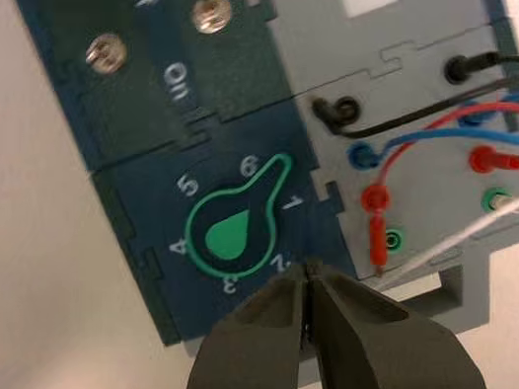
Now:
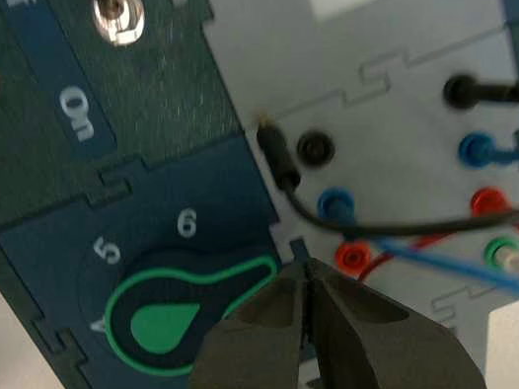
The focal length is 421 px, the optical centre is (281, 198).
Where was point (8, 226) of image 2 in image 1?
[119, 163]
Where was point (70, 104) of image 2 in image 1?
[174, 74]
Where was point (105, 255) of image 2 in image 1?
[185, 189]
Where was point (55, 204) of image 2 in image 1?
[154, 147]
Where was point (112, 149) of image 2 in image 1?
[199, 107]
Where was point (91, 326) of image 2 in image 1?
[169, 246]
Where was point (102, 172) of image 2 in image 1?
[190, 124]
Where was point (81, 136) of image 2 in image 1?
[178, 97]
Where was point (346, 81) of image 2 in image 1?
[370, 61]
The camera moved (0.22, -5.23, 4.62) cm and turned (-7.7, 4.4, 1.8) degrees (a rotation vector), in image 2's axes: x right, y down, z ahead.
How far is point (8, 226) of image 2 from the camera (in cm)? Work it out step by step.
Match in image 1: (119, 163)
Lens distortion: small
With the camera's turn undone = (119, 163) rotated by (7.7, -4.4, -1.8) degrees = (75, 109)
Disparity in y = 109 - 226 = -117 px
Pixels from centre = 109 - 198 = -89 px
Depth = (focal length * move down - pixels from centre * move ahead) / disparity = (421 * (-5.23) - (-89) * 4.62) / (-117) = (-2201.83 - (-411.18)) / (-117) = -1790.65 / (-117) = 15.3 cm
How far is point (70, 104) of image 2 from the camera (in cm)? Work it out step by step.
Match in image 1: (174, 74)
Lens distortion: small
With the camera's turn undone = (174, 74) rotated by (7.7, -4.4, -1.8) degrees = (127, 10)
Disparity in y = 10 - 104 = -94 px
Pixels from centre = 10 - 198 = -188 px
Depth = (focal length * move down - pixels from centre * move ahead) / disparity = (421 * (-5.23) - (-188) * 4.62) / (-94) = (-2201.83 - (-868.56)) / (-94) = -1333.27 / (-94) = 14.2 cm
